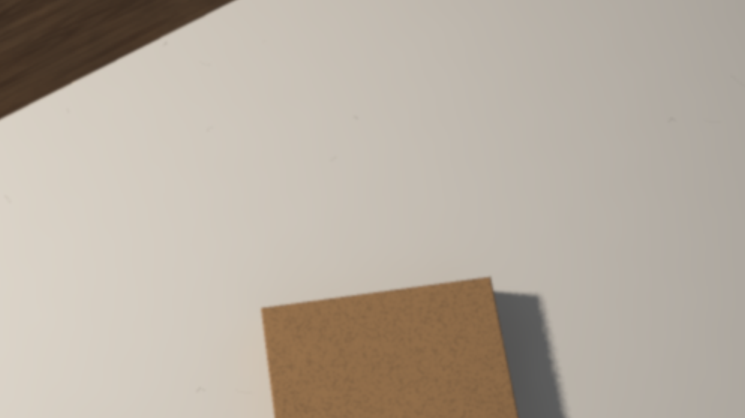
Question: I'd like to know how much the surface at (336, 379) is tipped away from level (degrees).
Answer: 0°

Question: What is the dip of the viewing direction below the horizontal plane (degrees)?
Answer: 70°

